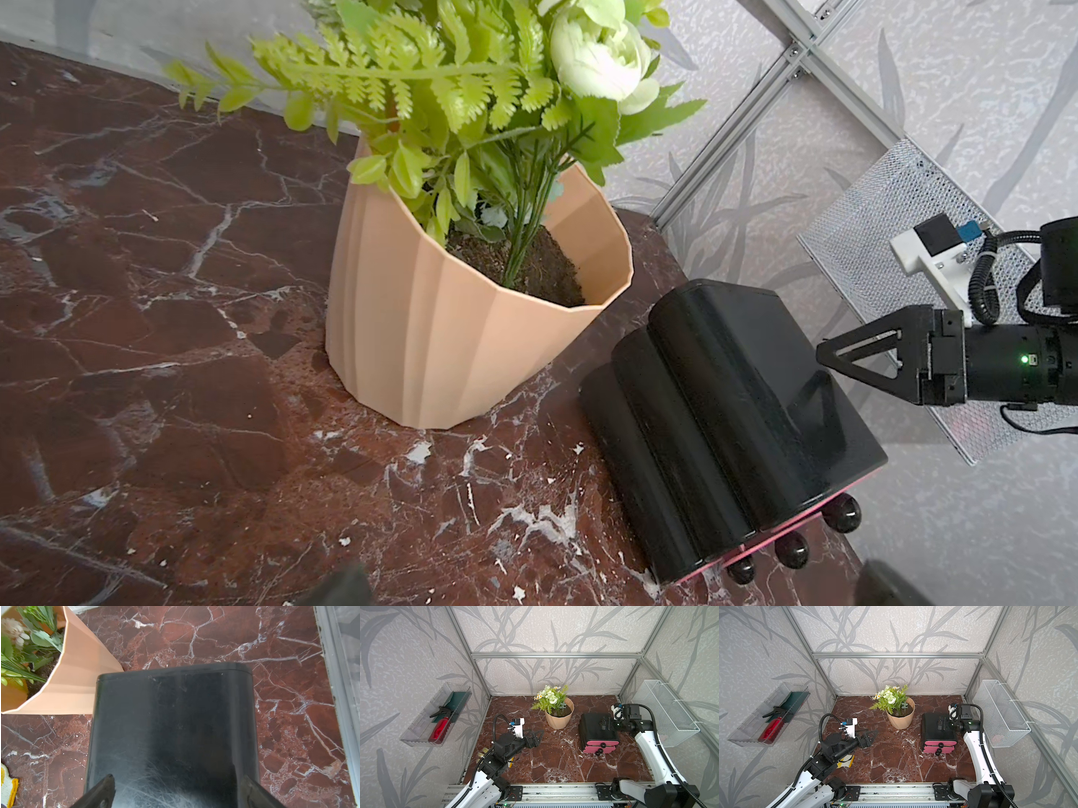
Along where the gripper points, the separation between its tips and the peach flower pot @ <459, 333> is 18.9cm.
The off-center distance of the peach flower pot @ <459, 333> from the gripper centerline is 8.8cm left.
